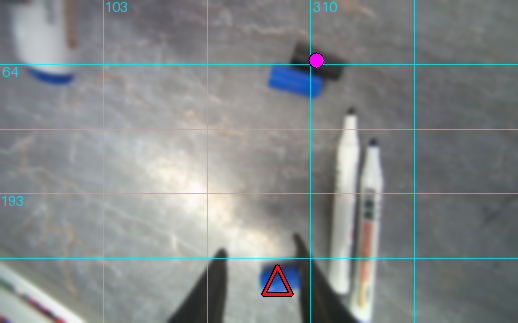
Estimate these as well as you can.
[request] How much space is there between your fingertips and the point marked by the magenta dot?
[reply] 11.5 cm
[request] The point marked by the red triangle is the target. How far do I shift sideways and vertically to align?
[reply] right 1.2 cm and down 5.0 cm
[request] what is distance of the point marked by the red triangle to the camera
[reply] 13.4 cm
